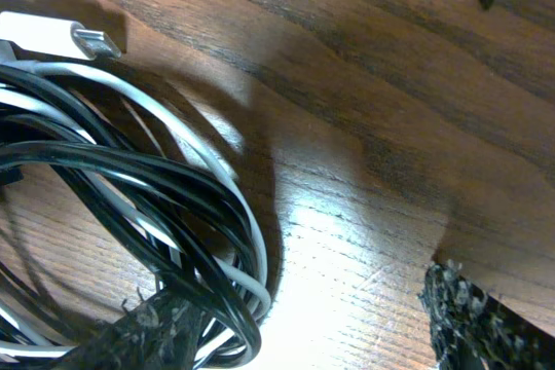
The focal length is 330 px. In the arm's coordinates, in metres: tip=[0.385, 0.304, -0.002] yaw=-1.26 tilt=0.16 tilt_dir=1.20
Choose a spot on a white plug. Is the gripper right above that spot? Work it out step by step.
White plug: at (46, 35)
Where the gripper would land: (307, 290)
Offset right in the image: about -0.056 m
Offset up in the image: about 0.071 m
Image right, in the arm's axes = (cos(yaw), sin(yaw)) = (cos(-1.26), sin(-1.26)) = (0.306, -0.952)
Image up, in the arm's axes = (-sin(yaw), cos(yaw)) = (0.952, 0.306)
Move = offset right * image right + offset up * image up = -0.056 * (0.306, -0.952) + 0.071 * (0.952, 0.306) = (0.050, 0.075) m
Goal = tip + move = (0.385, 0.304) + (0.050, 0.075) = (0.435, 0.379) m
Distance to move = sqrt(0.050^2 + 0.075^2) = 0.090 m
Lined up (within 0.02 m)? 0.090 >= 0.02, so no
